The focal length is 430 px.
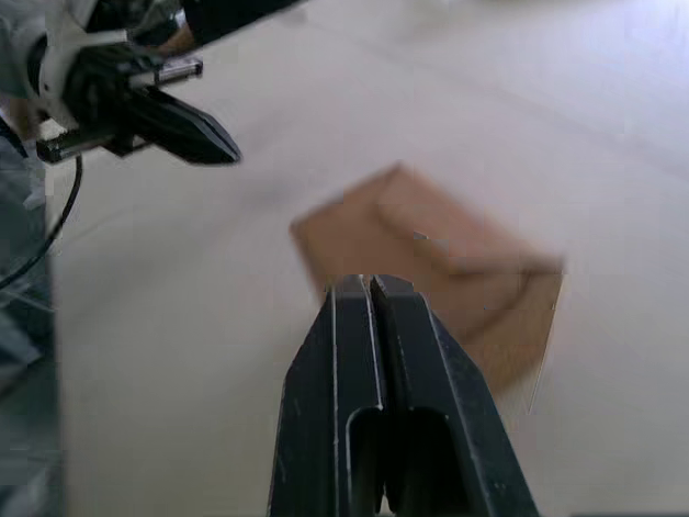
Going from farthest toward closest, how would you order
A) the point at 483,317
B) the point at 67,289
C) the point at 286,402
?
the point at 67,289 > the point at 483,317 > the point at 286,402

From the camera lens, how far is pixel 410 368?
0.210 ft

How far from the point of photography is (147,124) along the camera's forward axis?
0.775 ft

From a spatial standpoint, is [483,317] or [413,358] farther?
[483,317]

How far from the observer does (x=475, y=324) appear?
0.147 metres

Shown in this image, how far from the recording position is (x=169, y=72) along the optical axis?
0.253 m

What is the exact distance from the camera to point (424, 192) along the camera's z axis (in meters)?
0.198

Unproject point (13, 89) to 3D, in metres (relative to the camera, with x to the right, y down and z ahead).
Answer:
(-0.198, -0.101, 0.250)

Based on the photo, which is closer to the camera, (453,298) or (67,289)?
(453,298)

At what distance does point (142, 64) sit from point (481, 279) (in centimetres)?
21.4

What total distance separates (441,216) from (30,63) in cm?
24.5

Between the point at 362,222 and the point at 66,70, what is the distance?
185 mm

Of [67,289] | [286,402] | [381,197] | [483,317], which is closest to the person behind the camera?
[286,402]

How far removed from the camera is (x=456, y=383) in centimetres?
6.3

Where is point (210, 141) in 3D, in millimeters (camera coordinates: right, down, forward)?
(-76, -66, 239)

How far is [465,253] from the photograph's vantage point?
0.534 feet

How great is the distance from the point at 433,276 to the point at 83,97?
215mm

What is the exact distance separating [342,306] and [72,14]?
0.822 feet

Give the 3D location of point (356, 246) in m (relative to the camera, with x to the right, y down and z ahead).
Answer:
(0.005, -0.005, 0.187)

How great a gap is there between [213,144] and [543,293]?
0.186 m

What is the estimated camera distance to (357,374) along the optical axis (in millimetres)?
62

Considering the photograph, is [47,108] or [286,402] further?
[47,108]

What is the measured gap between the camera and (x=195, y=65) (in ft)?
0.902
